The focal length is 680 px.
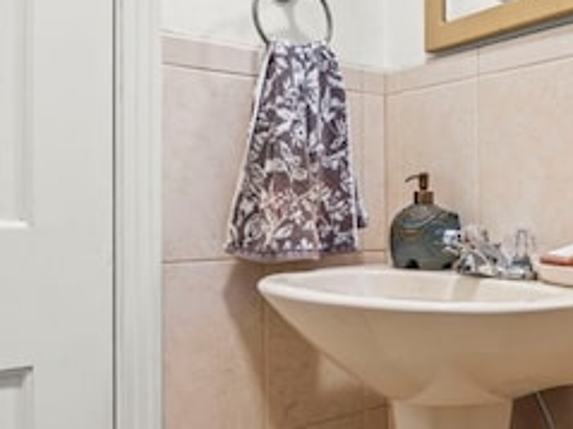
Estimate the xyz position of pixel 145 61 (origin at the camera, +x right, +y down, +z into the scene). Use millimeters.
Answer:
(-213, -247, 1176)

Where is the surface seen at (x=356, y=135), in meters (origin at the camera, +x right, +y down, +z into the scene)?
(0.15, -0.16, 1.37)

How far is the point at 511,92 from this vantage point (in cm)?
110

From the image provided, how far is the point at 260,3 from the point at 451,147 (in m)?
0.43

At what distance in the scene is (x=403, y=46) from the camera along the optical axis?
1.35 metres

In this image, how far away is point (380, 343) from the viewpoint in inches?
32.2

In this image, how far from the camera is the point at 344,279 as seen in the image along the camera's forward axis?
3.73ft

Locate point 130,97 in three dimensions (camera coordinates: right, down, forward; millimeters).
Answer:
(-234, -188, 1172)

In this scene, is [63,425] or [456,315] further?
[63,425]

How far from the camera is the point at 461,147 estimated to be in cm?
120

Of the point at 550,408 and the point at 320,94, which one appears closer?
the point at 550,408

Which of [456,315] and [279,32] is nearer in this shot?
[456,315]

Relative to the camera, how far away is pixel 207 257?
4.01 ft

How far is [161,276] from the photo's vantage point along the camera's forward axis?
118 centimetres

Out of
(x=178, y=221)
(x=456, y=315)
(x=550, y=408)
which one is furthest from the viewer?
(x=178, y=221)

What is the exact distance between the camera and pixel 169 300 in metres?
1.19

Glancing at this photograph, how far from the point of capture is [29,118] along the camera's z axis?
3.68 ft

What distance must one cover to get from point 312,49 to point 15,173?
1.65 feet

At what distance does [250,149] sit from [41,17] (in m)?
0.36

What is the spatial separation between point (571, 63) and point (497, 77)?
161mm

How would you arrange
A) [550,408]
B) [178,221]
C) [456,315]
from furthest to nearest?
[178,221] > [550,408] > [456,315]

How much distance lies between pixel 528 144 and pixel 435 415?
1.50ft

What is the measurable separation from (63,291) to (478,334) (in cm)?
67
